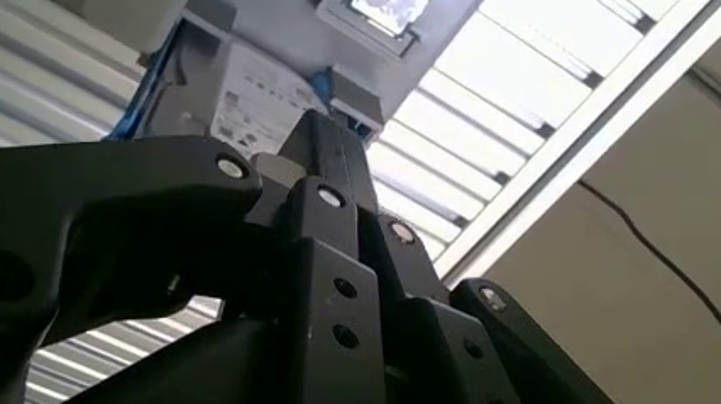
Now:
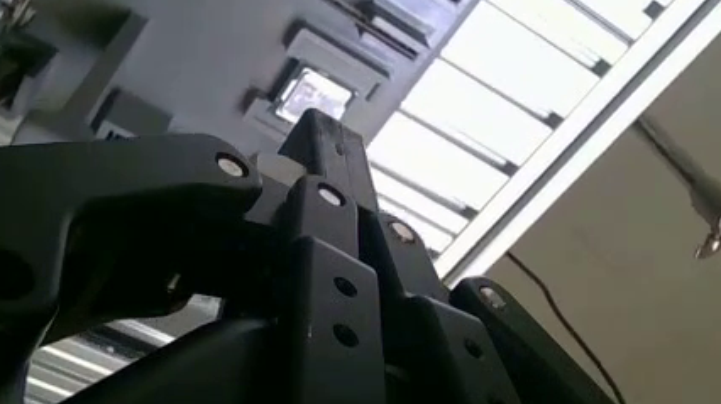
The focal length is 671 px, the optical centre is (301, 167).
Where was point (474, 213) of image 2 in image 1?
[551, 132]
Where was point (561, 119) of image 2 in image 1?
[652, 22]
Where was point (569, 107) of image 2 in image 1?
[662, 9]
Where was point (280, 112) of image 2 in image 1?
[356, 4]
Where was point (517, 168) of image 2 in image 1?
[600, 79]
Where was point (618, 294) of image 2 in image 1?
[635, 278]
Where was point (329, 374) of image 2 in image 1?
on the gripper
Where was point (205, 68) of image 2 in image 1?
out of view
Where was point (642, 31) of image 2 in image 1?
out of view
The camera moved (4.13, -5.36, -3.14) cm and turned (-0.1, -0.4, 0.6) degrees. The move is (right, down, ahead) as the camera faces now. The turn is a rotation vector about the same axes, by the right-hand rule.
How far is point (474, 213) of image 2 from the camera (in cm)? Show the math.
In image 1: (551, 132)
Lens distortion: small
Without the rotation = (551, 132) rotated by (0.1, 0.4, -0.6) degrees = (556, 128)
Disparity in y = 128 - 213 = -85 px
Pixels from centre = 128 - 167 = -39 px
Depth = (focal length · move down - pixels from centre · move ahead) / disparity = (671 · (-5.36) - (-39) · (-3.14)) / (-85) = (-3596.56 - 122.46) / (-85) = -3719.02 / (-85) = 43.8 cm
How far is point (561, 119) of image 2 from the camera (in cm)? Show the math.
In image 1: (652, 22)
Lens distortion: small
Without the rotation = (652, 22) rotated by (0.1, 0.4, -0.6) degrees = (657, 17)
Disparity in y = 17 - 119 = -102 px
Pixels from centre = 17 - 167 = -150 px
Depth = (focal length · move down - pixels from centre · move ahead) / disparity = (671 · (-5.36) - (-150) · (-3.14)) / (-102) = (-3596.56 - 471) / (-102) = -4067.56 / (-102) = 39.9 cm
